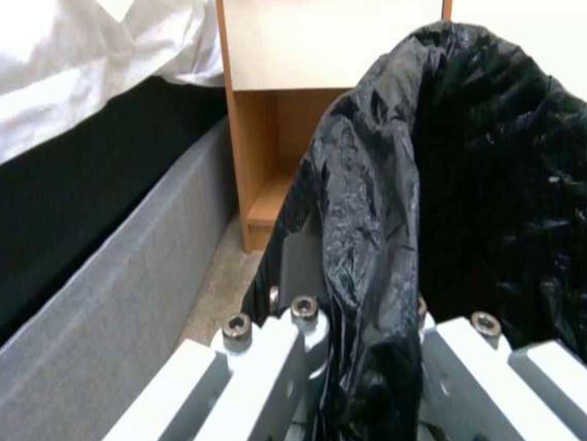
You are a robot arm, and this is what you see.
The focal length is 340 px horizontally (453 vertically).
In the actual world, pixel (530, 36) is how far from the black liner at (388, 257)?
91.7 centimeters.
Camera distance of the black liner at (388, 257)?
9.7 centimeters.
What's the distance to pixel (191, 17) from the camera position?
47.7 centimeters.
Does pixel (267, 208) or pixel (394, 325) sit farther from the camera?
Pixel (267, 208).
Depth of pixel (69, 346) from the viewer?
37.8 centimeters.
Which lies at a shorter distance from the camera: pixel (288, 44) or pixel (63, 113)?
Pixel (63, 113).
